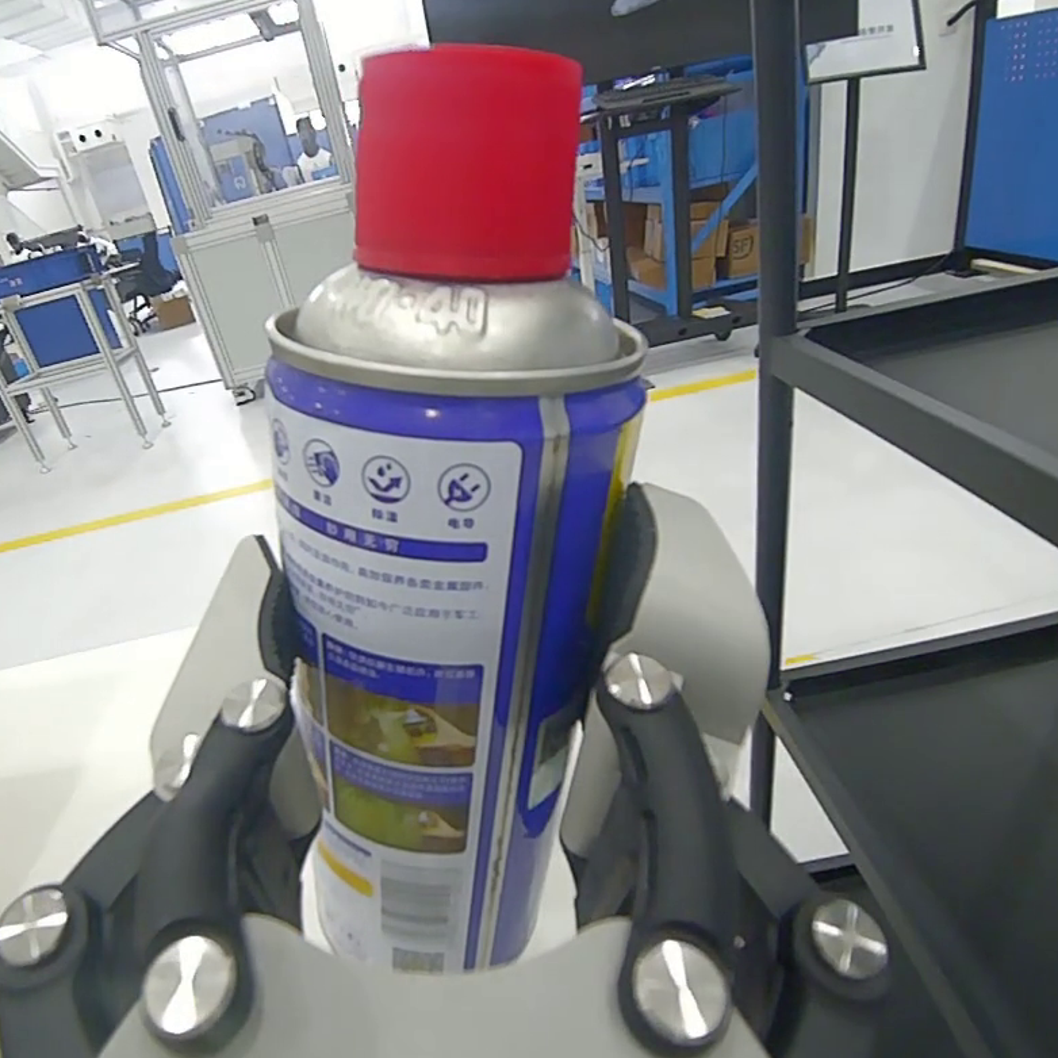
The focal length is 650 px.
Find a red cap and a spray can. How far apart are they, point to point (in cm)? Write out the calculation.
Red cap: at (467, 144), depth ≈ 8.2 cm
Spray can: at (456, 402), depth ≈ 8.5 cm
Gap across the image ≈ 3.3 cm
Depth gap = 8.5 − 8.2 = 0.3 cm
Distance = √(gap across the image² + depth gap²) = √(3.3² + 0.3²) = 3.3 cm
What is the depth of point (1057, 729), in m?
0.52
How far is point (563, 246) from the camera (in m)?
0.09
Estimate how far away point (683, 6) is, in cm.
220.9
